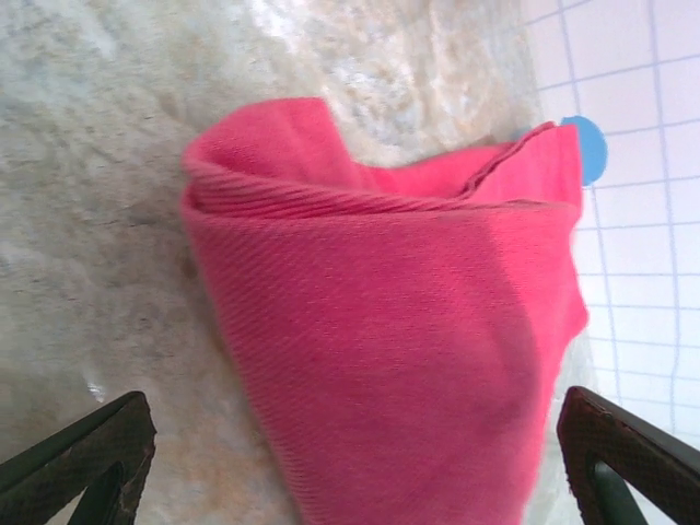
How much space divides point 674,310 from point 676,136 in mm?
253

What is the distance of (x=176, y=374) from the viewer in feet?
0.390

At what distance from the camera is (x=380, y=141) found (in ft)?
0.677

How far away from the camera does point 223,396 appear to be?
13.1 cm

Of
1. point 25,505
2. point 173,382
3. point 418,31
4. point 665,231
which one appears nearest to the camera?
point 25,505

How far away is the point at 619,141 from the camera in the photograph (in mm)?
468

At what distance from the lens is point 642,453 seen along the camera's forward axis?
2.68 inches

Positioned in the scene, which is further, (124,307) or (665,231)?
(665,231)

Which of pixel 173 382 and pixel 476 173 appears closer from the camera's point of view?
pixel 173 382

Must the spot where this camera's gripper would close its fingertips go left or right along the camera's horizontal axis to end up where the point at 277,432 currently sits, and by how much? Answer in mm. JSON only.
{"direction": "left", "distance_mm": 23}

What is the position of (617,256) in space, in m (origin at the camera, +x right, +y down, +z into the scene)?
(0.353, -0.013, 0.559)

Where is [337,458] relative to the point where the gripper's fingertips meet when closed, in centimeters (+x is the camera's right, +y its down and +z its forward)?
(-0.5, 2.8, 3.9)

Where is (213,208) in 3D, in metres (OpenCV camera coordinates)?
(-0.035, -0.015, 0.110)

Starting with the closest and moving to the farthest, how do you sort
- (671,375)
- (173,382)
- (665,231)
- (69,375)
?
(69,375)
(173,382)
(665,231)
(671,375)

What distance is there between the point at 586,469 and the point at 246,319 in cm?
8.6

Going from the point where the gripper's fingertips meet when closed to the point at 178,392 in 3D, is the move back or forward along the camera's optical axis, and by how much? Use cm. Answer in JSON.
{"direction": "forward", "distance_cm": 2.4}

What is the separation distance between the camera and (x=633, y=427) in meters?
0.072

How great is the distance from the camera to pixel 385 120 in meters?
0.212

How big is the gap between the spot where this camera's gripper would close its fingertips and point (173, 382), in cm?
5.5

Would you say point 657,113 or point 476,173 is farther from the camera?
point 657,113

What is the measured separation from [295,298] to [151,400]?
1.85 inches

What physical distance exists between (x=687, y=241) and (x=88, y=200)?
61.4 centimetres

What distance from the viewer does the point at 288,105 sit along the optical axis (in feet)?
0.480

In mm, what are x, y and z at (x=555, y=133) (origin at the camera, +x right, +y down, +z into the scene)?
(175, -113, 362)

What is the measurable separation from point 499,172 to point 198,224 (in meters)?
0.227

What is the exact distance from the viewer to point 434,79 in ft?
0.847

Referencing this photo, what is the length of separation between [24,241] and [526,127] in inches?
17.01
